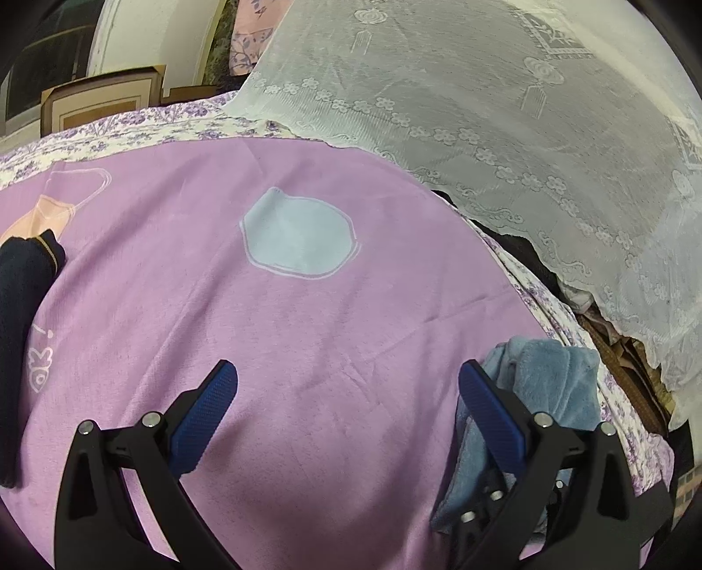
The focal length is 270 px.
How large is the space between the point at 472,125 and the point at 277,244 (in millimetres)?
525

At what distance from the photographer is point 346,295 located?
0.285 m

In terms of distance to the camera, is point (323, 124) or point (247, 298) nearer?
point (247, 298)

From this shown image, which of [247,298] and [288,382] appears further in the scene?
[247,298]

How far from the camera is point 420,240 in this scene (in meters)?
0.411

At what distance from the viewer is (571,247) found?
0.477 metres

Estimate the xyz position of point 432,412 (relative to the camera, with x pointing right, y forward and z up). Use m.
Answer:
(0.077, 0.223, -0.114)

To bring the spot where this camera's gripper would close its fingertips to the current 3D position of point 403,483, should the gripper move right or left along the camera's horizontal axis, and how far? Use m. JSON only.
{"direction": "right", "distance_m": 0.042}

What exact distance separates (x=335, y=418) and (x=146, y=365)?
153 millimetres

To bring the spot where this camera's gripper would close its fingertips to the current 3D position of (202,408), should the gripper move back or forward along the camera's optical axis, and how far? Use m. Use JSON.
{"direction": "back", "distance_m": 0.052}

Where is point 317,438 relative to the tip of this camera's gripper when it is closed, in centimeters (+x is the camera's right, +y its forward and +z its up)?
(-2.3, 4.4, -7.5)

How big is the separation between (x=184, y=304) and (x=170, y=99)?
1397 mm

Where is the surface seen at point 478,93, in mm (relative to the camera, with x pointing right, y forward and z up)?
(293, 442, 442)

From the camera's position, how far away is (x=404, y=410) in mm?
214

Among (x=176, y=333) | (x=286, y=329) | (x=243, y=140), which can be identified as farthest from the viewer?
(x=243, y=140)

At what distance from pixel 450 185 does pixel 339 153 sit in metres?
0.280

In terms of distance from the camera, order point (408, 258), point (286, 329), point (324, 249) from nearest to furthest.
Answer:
point (286, 329), point (324, 249), point (408, 258)

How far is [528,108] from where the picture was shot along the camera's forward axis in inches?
15.69

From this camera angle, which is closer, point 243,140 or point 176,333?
point 176,333

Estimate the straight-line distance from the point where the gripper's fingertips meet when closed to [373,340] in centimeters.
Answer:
12.9

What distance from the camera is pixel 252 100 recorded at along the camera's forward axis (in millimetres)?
616

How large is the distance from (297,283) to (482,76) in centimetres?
60.8

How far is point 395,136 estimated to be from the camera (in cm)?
60.0

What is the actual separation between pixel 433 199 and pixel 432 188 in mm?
149

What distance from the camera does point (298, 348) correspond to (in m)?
0.223

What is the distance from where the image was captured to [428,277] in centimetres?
35.9

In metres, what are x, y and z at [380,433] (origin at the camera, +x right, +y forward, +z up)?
(0.025, 0.194, -0.116)
